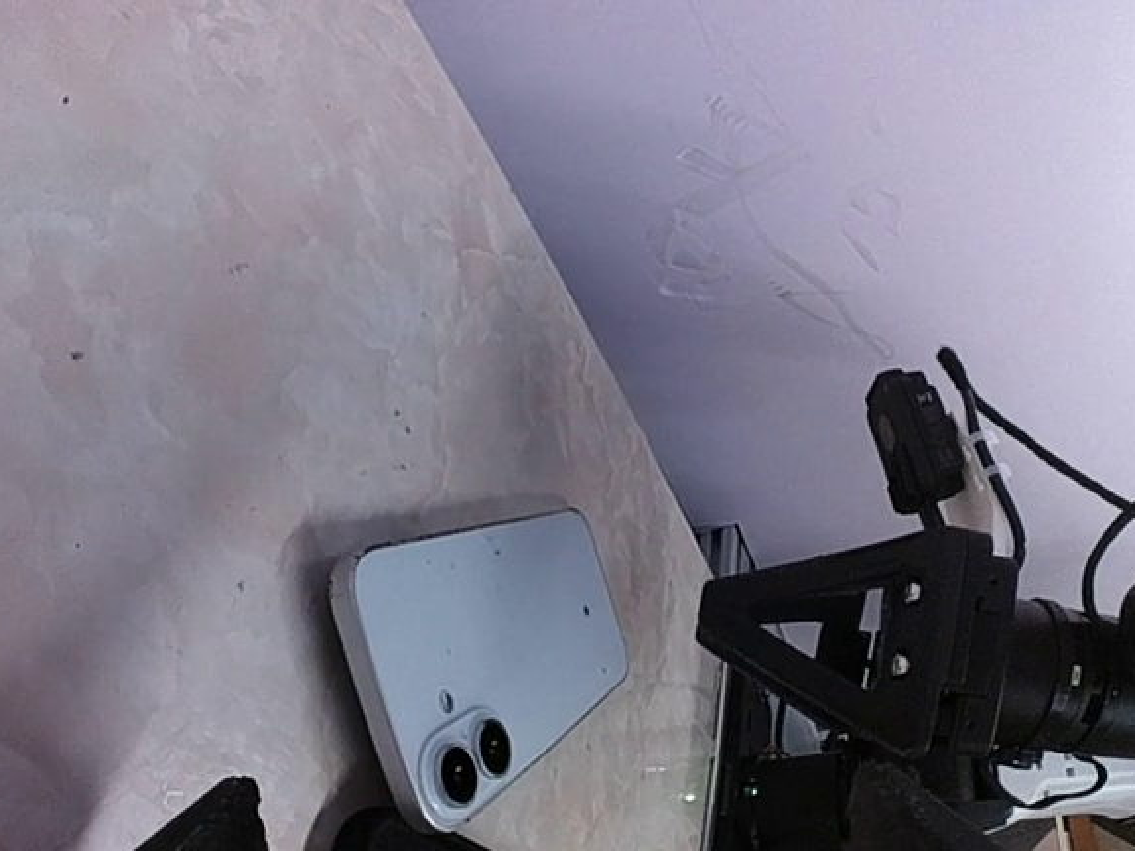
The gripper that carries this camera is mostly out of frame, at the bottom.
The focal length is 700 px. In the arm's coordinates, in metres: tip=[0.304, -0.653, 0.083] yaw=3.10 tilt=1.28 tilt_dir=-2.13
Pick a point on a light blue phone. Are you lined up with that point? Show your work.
Light blue phone: at (491, 635)
Where the gripper would land if lowered vertically: (263, 810)
Gap right in the picture ≈ 0.059 m
Gap up in the picture ≈ 0.052 m
Picture right, in the arm's axes = (cos(yaw), sin(yaw)) = (cos(3.10), sin(3.10)) = (-0.999, 0.042)
Picture up, in the arm's axes = (-sin(yaw), cos(yaw)) = (-0.042, -0.999)
Move = gap right · picture right + gap up · picture up = 0.059 · (-0.999, 0.042) + 0.052 · (-0.042, -0.999) = (-0.061, -0.049) m
New position = tip + move = (0.304, -0.653) + (-0.061, -0.049) = (0.243, -0.702) m
Length of the move = √((-0.061)² + (-0.049)²) = 0.078 m
Lined up (within 0.02 m)? 0.078 ≥ 0.02, so no
